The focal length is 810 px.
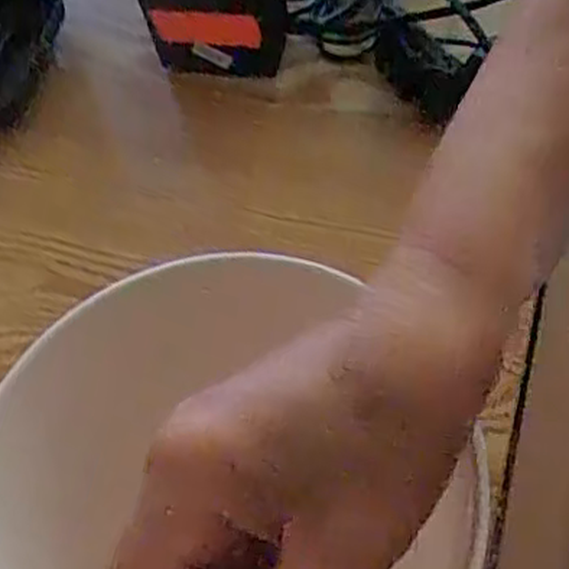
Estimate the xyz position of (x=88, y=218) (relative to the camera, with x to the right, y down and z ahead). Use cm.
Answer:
(-11.4, -3.8, 48.1)

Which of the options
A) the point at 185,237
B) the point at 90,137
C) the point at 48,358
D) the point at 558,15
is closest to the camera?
the point at 48,358

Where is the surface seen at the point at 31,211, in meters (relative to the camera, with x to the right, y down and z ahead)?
(-0.149, -0.043, 0.490)

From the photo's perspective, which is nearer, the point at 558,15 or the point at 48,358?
the point at 48,358

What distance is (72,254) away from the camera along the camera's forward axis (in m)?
0.470

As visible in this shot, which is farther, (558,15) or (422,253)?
(422,253)

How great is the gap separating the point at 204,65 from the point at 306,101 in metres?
0.072

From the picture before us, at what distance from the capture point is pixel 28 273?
0.466 meters

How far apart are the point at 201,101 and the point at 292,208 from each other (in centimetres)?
10.2

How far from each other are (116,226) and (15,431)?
0.227 metres

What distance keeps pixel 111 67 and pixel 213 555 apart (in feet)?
1.369

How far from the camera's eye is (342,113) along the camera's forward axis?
498 millimetres

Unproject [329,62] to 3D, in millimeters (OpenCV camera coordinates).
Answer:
(29, -140, 510)

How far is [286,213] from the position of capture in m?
0.468

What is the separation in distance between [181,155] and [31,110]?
0.109m

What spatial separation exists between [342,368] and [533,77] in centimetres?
32.2

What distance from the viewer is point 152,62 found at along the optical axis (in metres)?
0.536

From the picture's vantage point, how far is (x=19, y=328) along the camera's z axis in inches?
17.50

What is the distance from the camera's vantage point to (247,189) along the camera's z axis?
47.7 cm

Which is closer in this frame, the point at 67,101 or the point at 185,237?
the point at 185,237

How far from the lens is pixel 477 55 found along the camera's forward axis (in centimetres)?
47.9

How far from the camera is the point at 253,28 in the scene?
0.493m

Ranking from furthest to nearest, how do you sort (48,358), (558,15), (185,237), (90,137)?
(90,137), (185,237), (558,15), (48,358)
